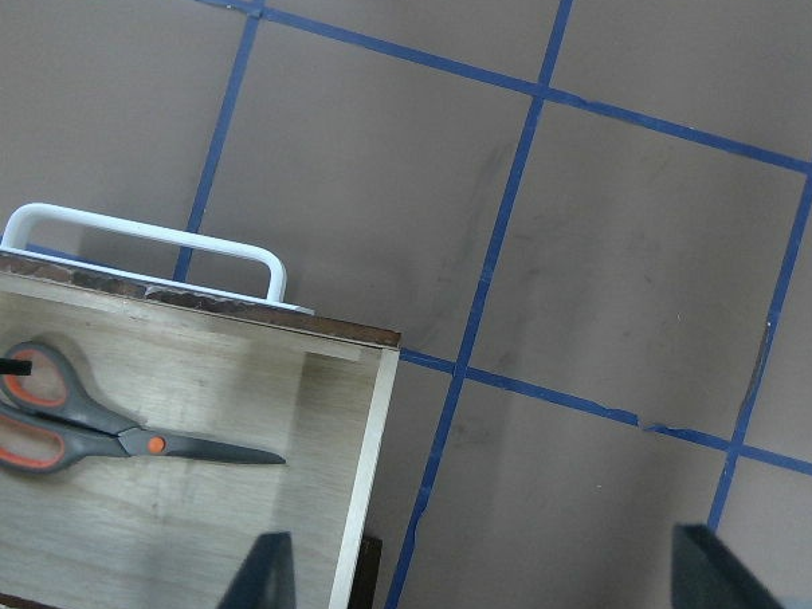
Measure how far the scissors is from the gripper's fingertips. (Unit: inches) Digits only. 13.2
